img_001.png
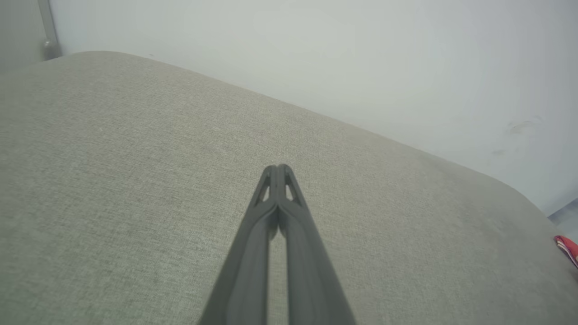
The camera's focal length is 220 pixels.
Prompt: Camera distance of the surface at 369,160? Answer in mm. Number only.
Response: 372

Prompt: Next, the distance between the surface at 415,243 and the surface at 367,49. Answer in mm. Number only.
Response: 493

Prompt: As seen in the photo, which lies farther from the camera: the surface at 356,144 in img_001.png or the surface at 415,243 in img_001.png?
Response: surface at 356,144 in img_001.png

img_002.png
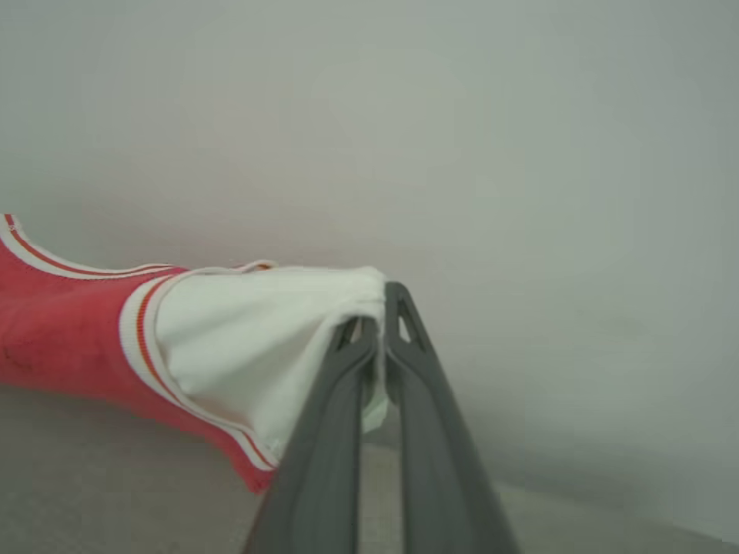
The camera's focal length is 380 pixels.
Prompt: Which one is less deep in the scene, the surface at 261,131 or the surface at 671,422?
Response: surface at 261,131

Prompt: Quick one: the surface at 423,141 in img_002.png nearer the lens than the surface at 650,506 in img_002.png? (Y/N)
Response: Y

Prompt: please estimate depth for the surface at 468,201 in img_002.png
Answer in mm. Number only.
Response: 284

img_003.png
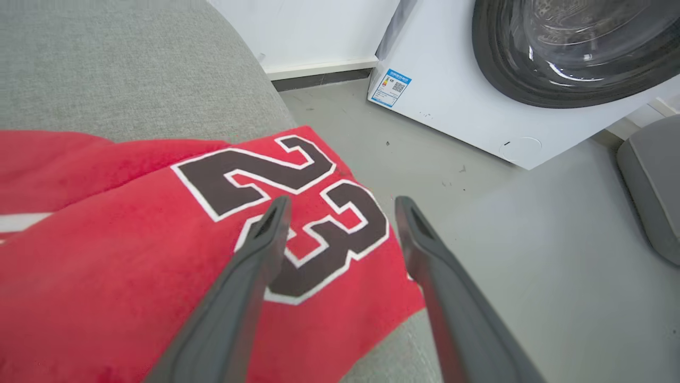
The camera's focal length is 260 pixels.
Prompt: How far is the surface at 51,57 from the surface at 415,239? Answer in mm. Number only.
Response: 259

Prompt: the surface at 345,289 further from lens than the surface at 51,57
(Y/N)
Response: N

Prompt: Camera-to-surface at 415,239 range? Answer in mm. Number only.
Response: 82

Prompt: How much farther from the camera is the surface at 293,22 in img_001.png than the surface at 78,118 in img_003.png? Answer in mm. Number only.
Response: 394

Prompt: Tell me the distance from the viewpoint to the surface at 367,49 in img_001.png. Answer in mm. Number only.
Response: 571

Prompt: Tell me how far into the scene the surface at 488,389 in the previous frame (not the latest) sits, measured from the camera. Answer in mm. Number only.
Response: 386

